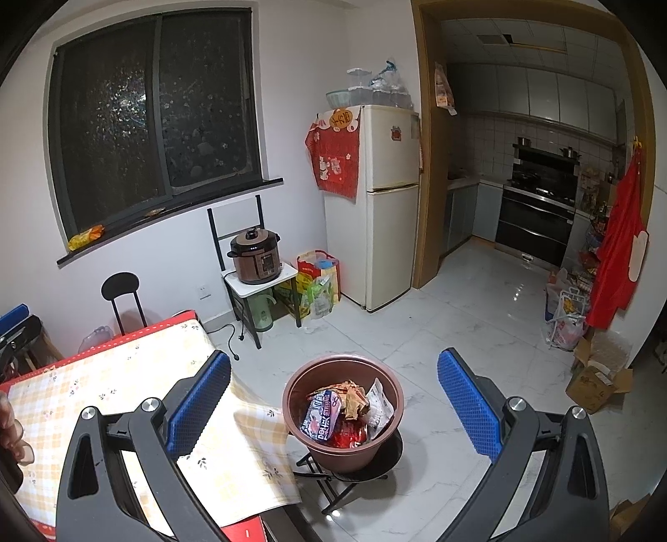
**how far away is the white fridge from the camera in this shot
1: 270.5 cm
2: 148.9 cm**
2

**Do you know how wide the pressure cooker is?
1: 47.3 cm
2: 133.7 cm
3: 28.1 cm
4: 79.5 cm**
3

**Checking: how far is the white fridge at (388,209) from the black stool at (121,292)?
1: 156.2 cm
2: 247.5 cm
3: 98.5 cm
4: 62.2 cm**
1

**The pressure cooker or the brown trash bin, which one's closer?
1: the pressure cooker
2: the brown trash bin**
2

